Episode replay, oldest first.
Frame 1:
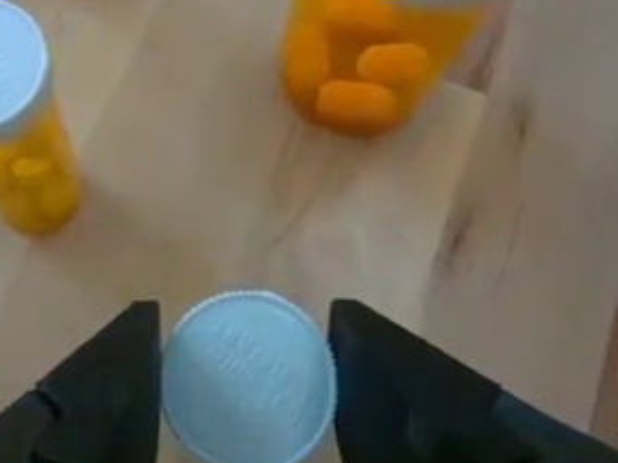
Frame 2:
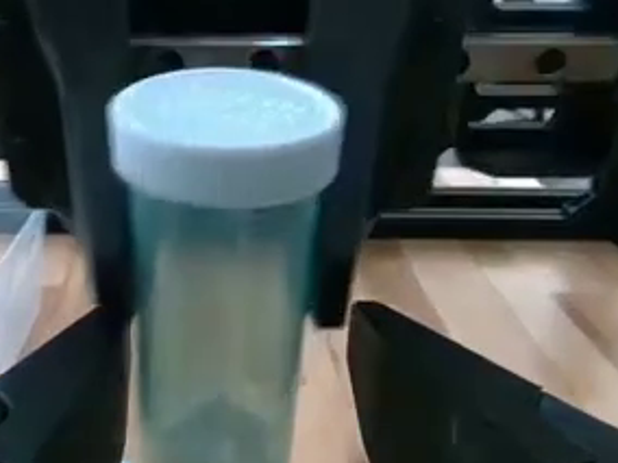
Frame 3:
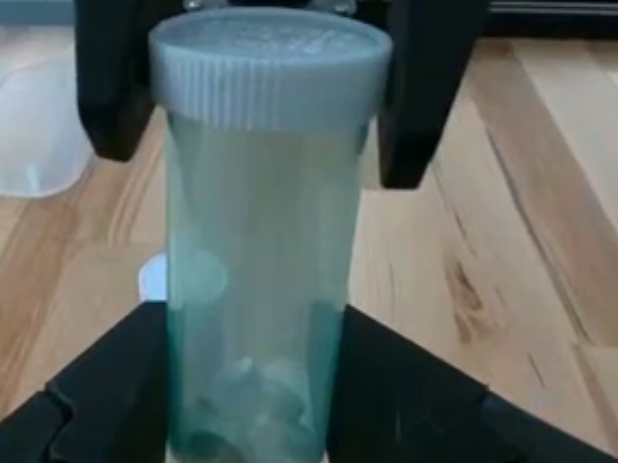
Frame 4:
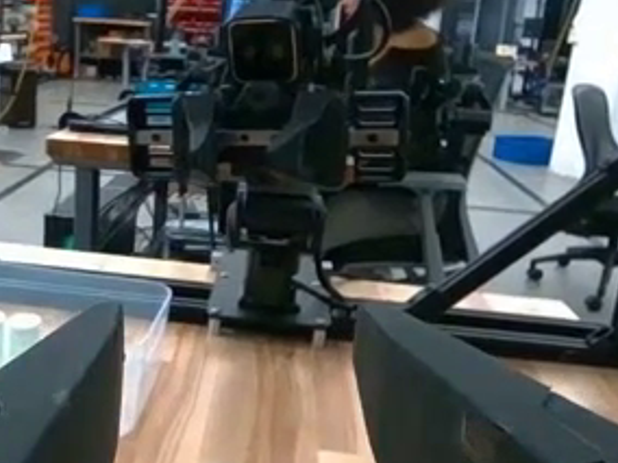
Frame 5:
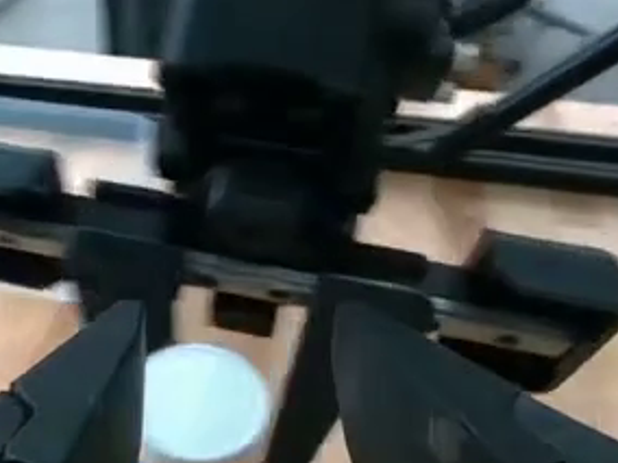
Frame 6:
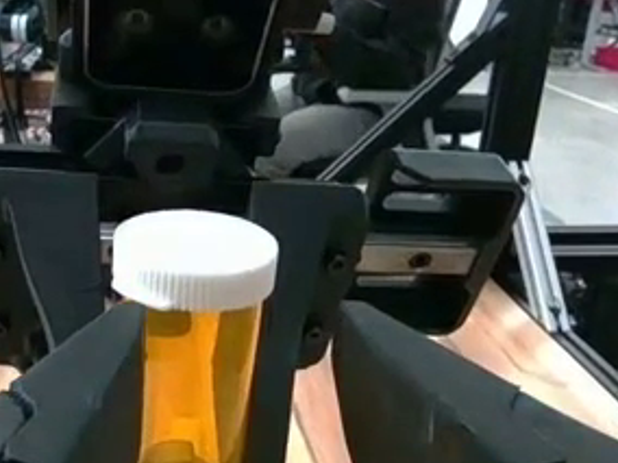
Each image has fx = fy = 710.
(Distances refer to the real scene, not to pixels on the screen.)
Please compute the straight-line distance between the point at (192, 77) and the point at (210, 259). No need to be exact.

From the point at (192, 77) to the point at (210, 259) it is 8 cm.

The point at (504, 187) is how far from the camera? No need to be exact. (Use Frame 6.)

The picture puts the point at (504, 187) at a depth of 20 cm.

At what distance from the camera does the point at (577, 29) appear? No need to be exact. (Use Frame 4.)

From the lens, the point at (577, 29) is about 476 cm away.

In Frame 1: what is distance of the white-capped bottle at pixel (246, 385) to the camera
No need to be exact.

The white-capped bottle at pixel (246, 385) is at a depth of 10 cm.

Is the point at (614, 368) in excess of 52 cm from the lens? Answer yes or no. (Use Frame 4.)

yes

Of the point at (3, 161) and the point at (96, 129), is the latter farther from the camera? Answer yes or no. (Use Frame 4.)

no

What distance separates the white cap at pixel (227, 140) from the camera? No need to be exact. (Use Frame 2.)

The distance between the lens and the white cap at pixel (227, 140) is 8 cm.

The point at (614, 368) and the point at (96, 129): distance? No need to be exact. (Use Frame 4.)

Taking depth into account, the point at (614, 368) and the point at (96, 129) are 147 cm apart.

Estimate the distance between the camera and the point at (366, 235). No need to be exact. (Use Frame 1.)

The estimated depth of the point at (366, 235) from the camera is 18 cm.

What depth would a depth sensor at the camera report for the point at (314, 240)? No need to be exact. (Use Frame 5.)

The z-distance from the camera to the point at (314, 240) is 19 cm.

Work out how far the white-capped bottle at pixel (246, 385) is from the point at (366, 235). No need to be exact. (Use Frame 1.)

The segment joining the white-capped bottle at pixel (246, 385) and the point at (366, 235) has a length of 9 cm.

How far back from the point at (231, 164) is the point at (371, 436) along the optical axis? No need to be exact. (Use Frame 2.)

The extra depth of the point at (371, 436) over the point at (231, 164) is 2 cm.

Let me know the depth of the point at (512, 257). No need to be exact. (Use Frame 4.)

The z-distance from the camera to the point at (512, 257) is 75 cm.

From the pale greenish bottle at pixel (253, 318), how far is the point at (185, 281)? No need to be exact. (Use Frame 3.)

The segment joining the pale greenish bottle at pixel (253, 318) and the point at (185, 281) has a length of 1 cm.

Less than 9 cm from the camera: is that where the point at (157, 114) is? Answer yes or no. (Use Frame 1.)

no

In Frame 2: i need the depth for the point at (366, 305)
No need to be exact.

The depth of the point at (366, 305) is 11 cm.

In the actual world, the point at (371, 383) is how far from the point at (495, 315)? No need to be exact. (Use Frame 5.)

The segment joining the point at (371, 383) and the point at (495, 315) has a length of 10 cm.

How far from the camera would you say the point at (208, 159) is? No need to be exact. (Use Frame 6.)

In camera coordinates, the point at (208, 159) has a depth of 19 cm.

